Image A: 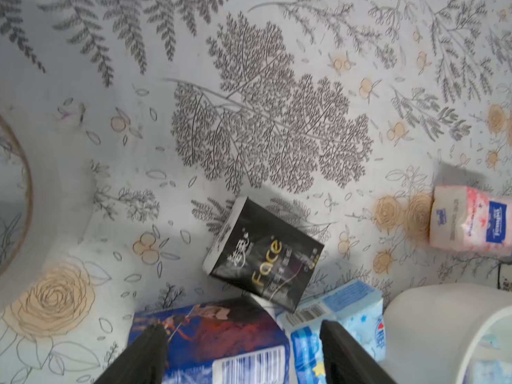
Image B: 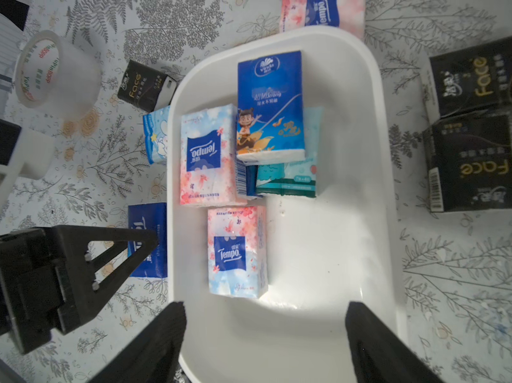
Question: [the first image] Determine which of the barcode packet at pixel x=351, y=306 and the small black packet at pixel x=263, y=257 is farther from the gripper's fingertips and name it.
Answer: barcode packet

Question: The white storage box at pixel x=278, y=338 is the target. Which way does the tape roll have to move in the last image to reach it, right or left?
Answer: right

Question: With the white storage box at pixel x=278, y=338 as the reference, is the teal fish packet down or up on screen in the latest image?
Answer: up

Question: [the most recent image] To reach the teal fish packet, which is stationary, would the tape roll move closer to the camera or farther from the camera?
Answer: closer

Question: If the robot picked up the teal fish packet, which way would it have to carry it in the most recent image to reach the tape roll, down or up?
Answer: up

